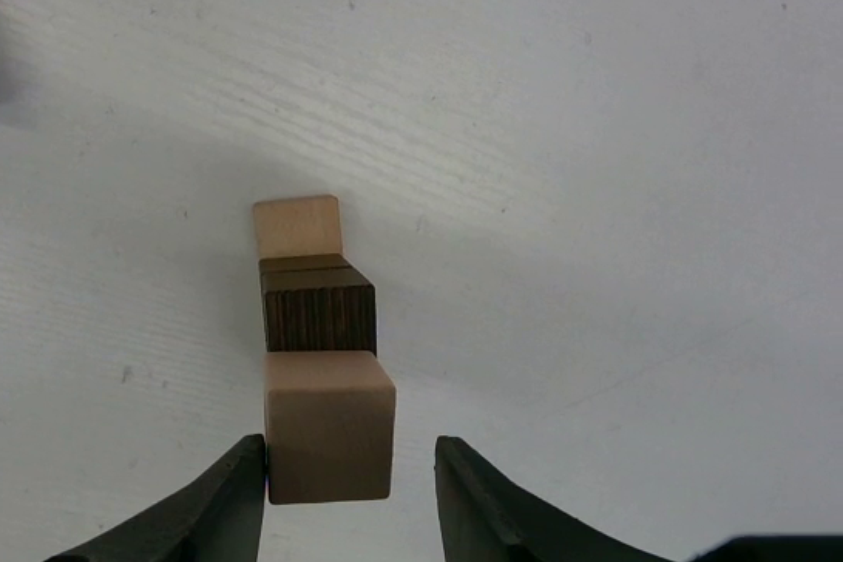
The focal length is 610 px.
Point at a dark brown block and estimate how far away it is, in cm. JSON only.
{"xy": [315, 309], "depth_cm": 16.1}
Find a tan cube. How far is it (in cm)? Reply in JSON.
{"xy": [329, 399], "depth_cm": 13.7}
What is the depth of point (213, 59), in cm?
20.4
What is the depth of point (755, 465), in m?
0.298
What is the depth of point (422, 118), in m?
0.221
